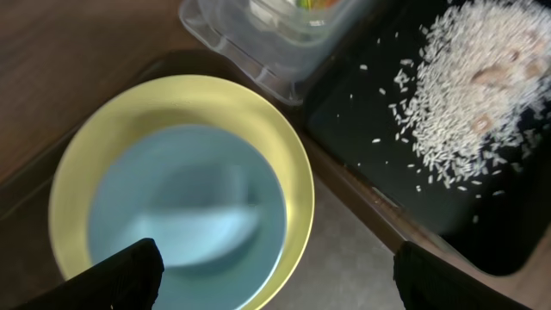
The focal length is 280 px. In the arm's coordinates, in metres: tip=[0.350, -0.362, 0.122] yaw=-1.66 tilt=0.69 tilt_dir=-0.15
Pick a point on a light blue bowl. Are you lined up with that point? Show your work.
Light blue bowl: pixel (190, 194)
Going straight down, the gripper lands at: (268, 238)
Offset right in the image ≈ -0.060 m
Offset up in the image ≈ 0.031 m
Image right, in the arm's axes = (cos(yaw), sin(yaw)) = (cos(-1.66), sin(-1.66)) = (-0.089, -0.996)
Image up, in the arm's axes = (-sin(yaw), cos(yaw)) = (0.996, -0.089)
Move = offset right * image right + offset up * image up = -0.060 * (-0.089, -0.996) + 0.031 * (0.996, -0.089) = (0.036, 0.057) m
New position = tip + move = (0.350, -0.362) + (0.036, 0.057) = (0.386, -0.305) m
Distance to move = sqrt(0.036^2 + 0.057^2) = 0.067 m
Lined up (within 0.02 m)? 0.067 >= 0.02, so no
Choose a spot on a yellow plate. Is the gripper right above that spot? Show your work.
Yellow plate: pixel (182, 99)
Going straight down, the gripper lands at: (268, 238)
Offset right in the image ≈ -0.070 m
Offset up in the image ≈ 0.104 m
Image right, in the arm's axes = (cos(yaw), sin(yaw)) = (cos(-1.66), sin(-1.66)) = (-0.089, -0.996)
Image up, in the arm's axes = (-sin(yaw), cos(yaw)) = (0.996, -0.089)
Move = offset right * image right + offset up * image up = -0.070 * (-0.089, -0.996) + 0.104 * (0.996, -0.089) = (0.110, 0.060) m
New position = tip + move = (0.350, -0.362) + (0.110, 0.060) = (0.460, -0.302) m
Distance to move = sqrt(0.110^2 + 0.060^2) = 0.125 m
Lined up (within 0.02 m)? 0.125 >= 0.02, so no
